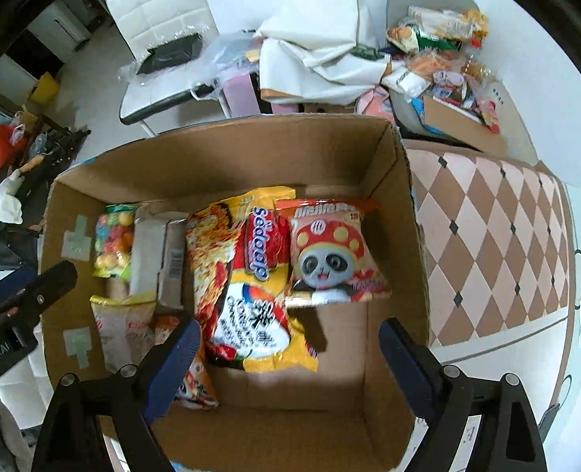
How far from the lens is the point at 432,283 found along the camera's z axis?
0.750 feet

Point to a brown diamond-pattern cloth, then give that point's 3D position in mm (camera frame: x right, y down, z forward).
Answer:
[487,238], at (247, -2, 232)

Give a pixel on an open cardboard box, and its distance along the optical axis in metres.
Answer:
(228, 160), 0.192 metres

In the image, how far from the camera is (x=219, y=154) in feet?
0.599

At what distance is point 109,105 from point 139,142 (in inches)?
72.45

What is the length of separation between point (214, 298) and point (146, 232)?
103mm

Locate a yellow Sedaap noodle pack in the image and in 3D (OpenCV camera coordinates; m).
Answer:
(247, 278), at (-0.034, 0.034, 0.192)

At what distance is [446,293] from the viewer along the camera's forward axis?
226 millimetres

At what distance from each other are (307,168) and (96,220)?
265 millimetres

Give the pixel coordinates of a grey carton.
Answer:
(153, 262)

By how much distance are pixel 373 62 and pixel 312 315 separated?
2.423ft

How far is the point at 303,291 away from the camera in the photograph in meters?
0.173

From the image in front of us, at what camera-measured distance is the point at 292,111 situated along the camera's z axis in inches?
30.37

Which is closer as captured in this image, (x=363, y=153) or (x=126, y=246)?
(x=363, y=153)

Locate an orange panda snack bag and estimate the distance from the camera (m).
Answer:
[330,254], 0.167 m

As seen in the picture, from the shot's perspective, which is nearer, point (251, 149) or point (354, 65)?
point (251, 149)

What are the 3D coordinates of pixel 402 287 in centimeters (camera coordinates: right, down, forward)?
(7.6, 3.4, 15.0)

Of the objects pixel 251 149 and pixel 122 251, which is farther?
pixel 122 251

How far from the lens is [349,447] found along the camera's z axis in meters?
0.137

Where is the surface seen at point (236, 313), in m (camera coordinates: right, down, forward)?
(-0.045, 0.064, 0.190)

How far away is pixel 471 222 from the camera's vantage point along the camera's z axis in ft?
0.775

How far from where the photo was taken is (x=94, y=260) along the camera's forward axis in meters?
0.230
